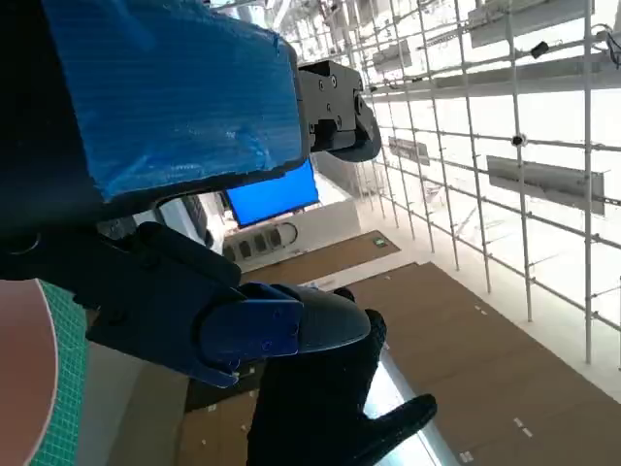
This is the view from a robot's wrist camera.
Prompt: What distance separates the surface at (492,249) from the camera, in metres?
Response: 3.667 m

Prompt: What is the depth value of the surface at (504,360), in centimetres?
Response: 239.9 cm

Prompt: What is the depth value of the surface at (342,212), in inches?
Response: 186.1 in

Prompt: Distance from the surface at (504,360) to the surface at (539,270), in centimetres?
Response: 114.3 cm

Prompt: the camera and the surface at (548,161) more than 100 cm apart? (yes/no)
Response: yes

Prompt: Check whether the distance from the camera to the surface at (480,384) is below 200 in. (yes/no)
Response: yes

